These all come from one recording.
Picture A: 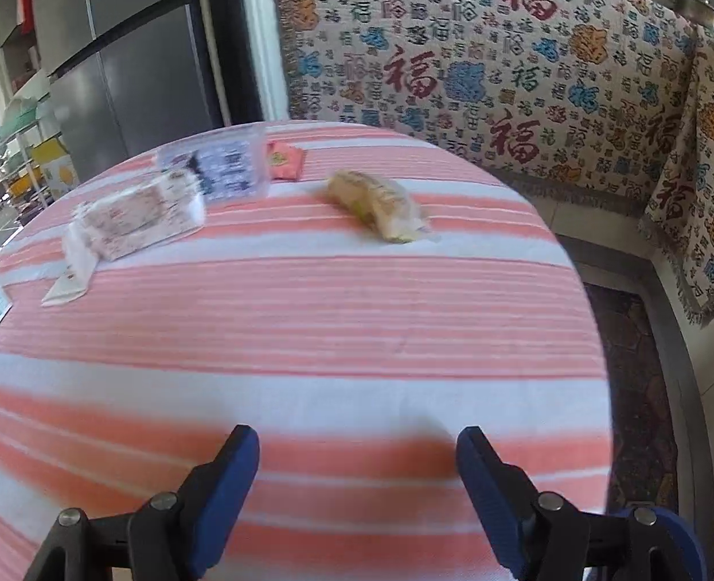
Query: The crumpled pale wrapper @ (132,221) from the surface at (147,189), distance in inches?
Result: 1.4 inches
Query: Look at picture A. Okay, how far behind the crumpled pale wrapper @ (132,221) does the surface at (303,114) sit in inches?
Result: 24.4 inches
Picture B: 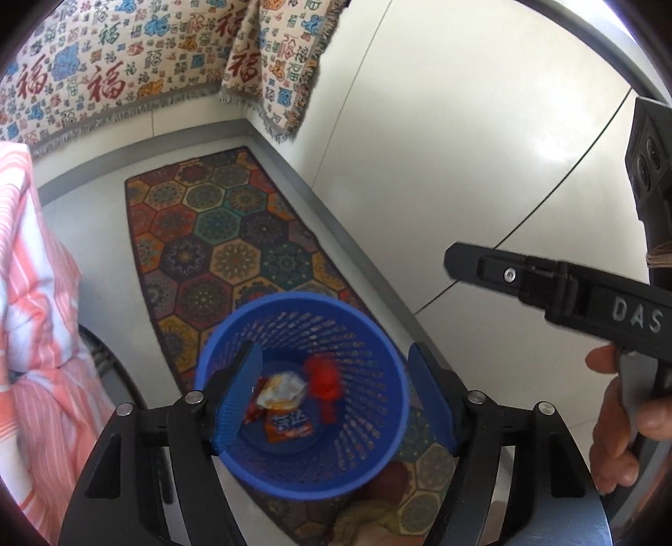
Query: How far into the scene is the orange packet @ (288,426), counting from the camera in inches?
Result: 16.4 inches
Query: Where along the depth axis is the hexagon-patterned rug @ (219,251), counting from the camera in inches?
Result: 23.9 inches
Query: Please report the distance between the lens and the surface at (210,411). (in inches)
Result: 2.6 inches
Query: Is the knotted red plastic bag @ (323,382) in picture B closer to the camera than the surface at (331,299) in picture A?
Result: nope
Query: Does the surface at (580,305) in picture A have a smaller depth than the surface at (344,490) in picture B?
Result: yep
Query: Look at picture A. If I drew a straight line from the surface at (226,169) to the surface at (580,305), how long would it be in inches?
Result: 10.4 inches
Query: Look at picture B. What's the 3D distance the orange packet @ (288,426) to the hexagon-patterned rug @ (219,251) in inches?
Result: 17.3 inches
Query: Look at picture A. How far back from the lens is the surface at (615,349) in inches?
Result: 27.0 inches
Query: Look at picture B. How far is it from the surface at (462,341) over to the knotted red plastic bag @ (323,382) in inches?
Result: 11.4 inches
